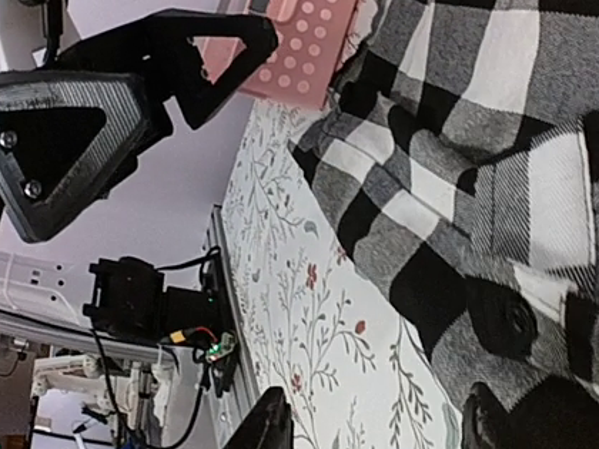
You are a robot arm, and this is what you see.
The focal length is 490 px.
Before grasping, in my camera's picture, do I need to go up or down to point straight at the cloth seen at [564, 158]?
Looks like up.
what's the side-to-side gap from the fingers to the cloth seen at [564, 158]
Should be 5.3 centimetres right.
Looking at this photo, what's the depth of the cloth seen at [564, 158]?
About 12.7 centimetres from the camera.
